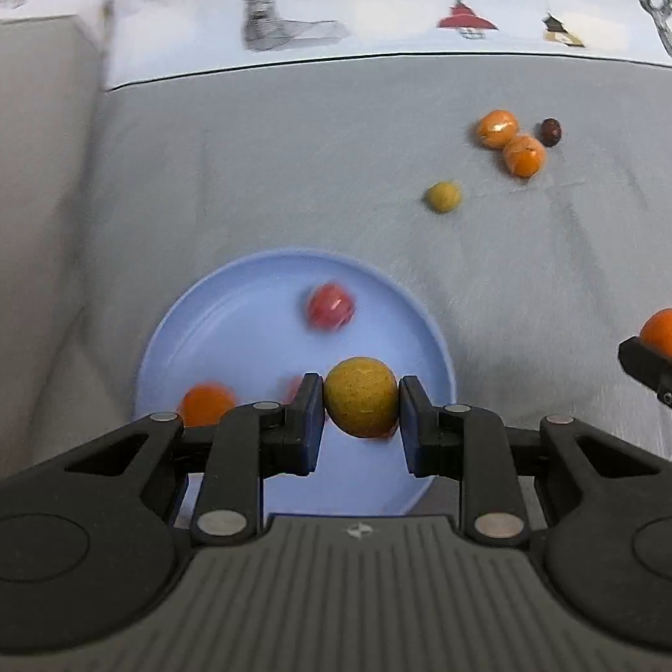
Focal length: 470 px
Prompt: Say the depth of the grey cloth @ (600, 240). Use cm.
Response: Approximately 37.5 centimetres

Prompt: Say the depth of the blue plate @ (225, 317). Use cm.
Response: Approximately 31.0 centimetres

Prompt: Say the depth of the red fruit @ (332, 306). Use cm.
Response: Approximately 30.4 centimetres

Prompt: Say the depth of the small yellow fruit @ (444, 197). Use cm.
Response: Approximately 37.4 centimetres

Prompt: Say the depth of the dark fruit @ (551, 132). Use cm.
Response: Approximately 42.3 centimetres

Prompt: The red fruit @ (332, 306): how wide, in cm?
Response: Approximately 3.1 centimetres

